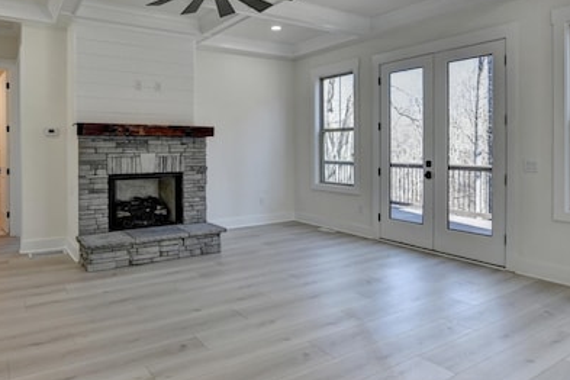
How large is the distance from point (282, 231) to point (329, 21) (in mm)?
3046

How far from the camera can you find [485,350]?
2.90m

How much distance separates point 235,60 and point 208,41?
816mm

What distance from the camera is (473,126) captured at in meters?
4.86

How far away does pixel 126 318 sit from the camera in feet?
10.5

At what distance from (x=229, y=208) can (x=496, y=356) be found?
4.47 meters

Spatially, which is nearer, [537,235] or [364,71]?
[537,235]

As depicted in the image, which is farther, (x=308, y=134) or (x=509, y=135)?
(x=308, y=134)

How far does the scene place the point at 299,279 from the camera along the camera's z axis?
4238 millimetres

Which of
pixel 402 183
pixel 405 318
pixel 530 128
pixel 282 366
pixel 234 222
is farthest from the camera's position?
pixel 234 222

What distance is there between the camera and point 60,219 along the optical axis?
205 inches

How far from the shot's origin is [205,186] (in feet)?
18.6

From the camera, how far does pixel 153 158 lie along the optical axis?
523cm

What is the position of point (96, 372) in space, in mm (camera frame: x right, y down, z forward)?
(-1086, 1032, 2446)

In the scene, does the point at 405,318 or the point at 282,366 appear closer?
the point at 282,366

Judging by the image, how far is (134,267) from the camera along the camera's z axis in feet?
14.8

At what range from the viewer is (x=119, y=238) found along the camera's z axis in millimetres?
4571

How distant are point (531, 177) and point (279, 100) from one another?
12.8 ft

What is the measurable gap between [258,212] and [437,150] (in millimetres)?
2997

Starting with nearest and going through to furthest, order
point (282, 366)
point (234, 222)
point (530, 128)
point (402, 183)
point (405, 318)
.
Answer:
point (282, 366) < point (405, 318) < point (530, 128) < point (402, 183) < point (234, 222)

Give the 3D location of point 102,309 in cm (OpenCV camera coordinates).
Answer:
(-145, 94, 334)

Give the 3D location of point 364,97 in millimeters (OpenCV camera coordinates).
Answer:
(1106, -1320, 6031)

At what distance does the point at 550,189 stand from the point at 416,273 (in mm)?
1485
